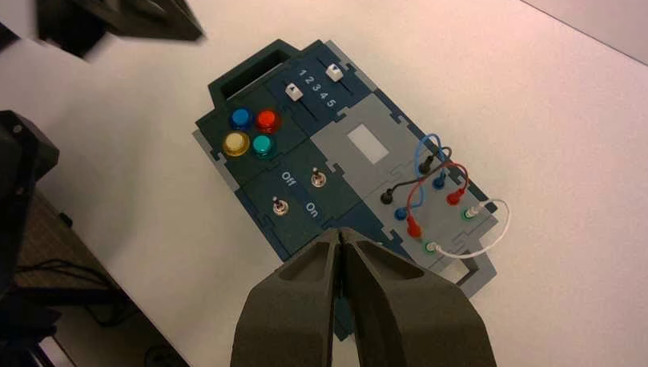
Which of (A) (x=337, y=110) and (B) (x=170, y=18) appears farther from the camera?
(A) (x=337, y=110)

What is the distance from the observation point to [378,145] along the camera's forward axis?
0.400 meters

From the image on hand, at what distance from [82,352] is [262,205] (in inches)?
14.30

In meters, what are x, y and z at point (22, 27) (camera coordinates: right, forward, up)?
(-0.536, 0.590, 0.277)

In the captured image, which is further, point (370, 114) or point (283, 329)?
point (370, 114)

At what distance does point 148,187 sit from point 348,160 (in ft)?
0.988

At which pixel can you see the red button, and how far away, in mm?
[267,119], 408 mm

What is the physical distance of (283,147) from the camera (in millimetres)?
404

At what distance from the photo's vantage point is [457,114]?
502mm

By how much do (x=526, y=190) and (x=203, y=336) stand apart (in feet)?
1.516

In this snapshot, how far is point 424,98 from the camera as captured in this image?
513 millimetres

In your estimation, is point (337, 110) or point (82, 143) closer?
point (337, 110)

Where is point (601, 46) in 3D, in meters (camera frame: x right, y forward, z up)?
(0.427, 0.527, 0.210)

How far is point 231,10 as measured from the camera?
59.0cm

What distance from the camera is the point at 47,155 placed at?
0.409 metres

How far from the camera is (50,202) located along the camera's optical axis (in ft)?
1.613

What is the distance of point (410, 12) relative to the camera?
0.567 meters

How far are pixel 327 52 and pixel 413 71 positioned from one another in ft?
0.524
